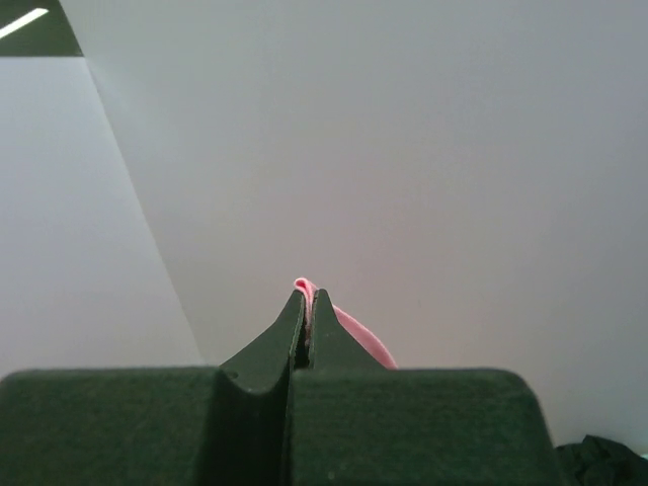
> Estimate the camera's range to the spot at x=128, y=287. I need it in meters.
0.945
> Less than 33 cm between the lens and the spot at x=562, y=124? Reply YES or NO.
NO.
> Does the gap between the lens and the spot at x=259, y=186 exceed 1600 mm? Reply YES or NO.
NO.
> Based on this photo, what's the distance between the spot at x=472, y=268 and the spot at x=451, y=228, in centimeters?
8.0
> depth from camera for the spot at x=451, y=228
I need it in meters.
0.659
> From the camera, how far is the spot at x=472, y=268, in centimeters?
67.1
